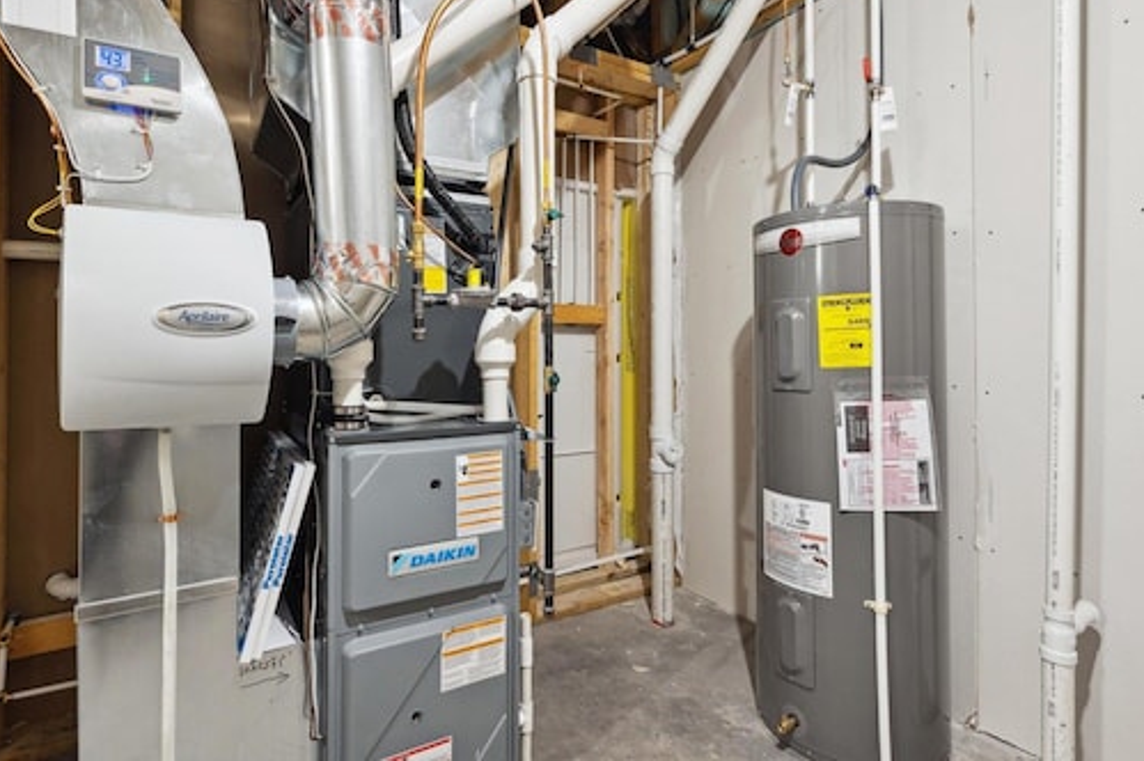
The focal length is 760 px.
What's the camera depth reading for pixel (x=915, y=104)? Report lengths in centimetres.
It's 229 centimetres away.
Who's farther from the camera here, the black rubber hose at (x=824, y=163) or the white label on water heater at (x=895, y=454)?
The black rubber hose is the more distant one.
Can you measure the black rubber hose at (x=824, y=163) to the white label on water heater at (x=895, y=454)? Report lengths in centimetres.
Around 90 centimetres, point to point.
the camera and pixel (x=367, y=594) more than 300 centimetres apart?
no
Need depth of pixel (x=478, y=102) from the camera. Report lengths in centimetres.
The depth is 216 centimetres.
Find the depth of pixel (x=1030, y=113). Report lengths in centimetres.
Around 203 centimetres.
